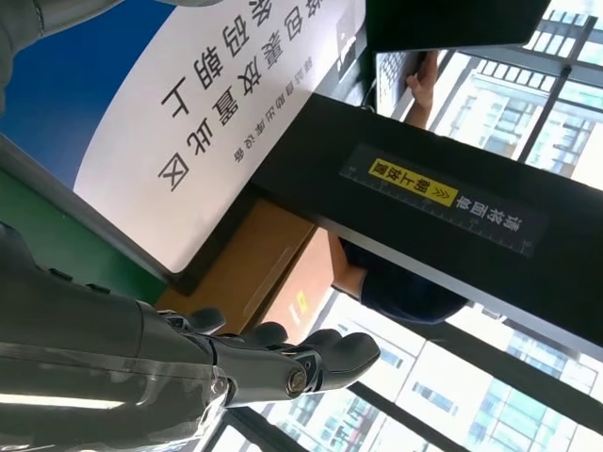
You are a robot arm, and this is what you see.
[request] Let me know the depth of the box at (247, 273). Tell me briefly.
[reply] Close to 46.1 cm.
[request] 21 cm — is pixel (333, 167) closer than that to the camera? Write 1 for yes and 0 for no.
[reply] 0
[request] What's the camera's distance to pixel (290, 155)? Answer in a sentence.
[reply] That's 46.9 cm.
[request] Are the camera and pixel (281, 212) more than 60 cm apart? Write 1 for yes and 0 for no.
[reply] 0
